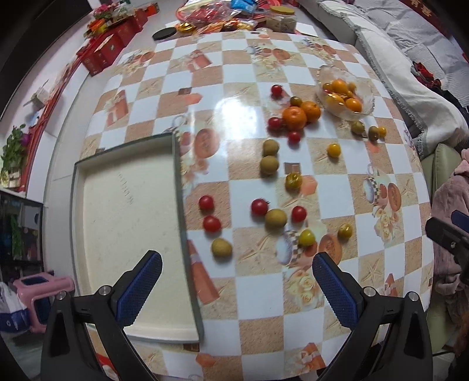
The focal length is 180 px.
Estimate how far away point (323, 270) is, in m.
0.090
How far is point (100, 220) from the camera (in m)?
0.236
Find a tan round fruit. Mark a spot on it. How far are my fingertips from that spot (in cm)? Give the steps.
Where the fingertips would meet: pixel (236, 247), depth ≈ 13.1 cm
Tan round fruit: pixel (269, 163), depth ≈ 23.2 cm
Ahead = object depth - fingertip depth = 23.2 - 13.1 = 10.1 cm
Right of the fingertips ≈ 4.4 cm
Down from the fingertips ≈ -8.3 cm
Total distance = √(ahead² + right² + down²) = √(10.1² + 4.4² + (-8.3)²) = 13.8 cm
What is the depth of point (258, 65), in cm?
30.2
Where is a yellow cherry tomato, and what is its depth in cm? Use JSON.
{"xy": [307, 238], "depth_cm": 21.5}
